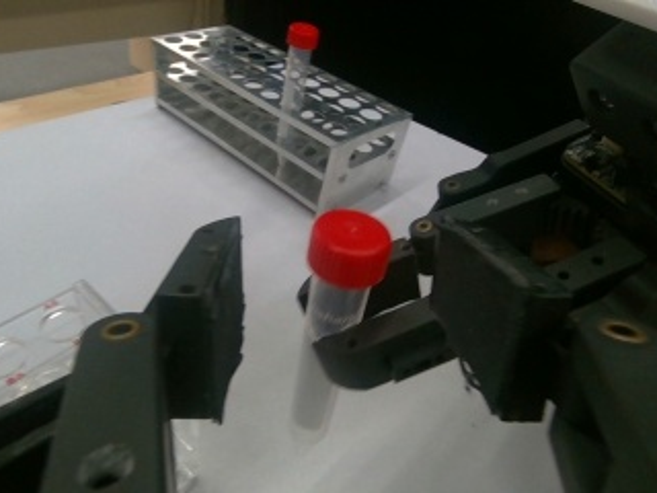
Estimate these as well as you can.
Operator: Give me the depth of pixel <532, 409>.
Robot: 0.082 m
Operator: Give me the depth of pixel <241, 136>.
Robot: 0.415 m
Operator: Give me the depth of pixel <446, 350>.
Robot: 0.133 m
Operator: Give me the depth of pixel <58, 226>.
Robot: 0.307 m
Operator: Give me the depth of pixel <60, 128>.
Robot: 0.403 m
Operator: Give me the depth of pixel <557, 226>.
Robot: 0.161 m
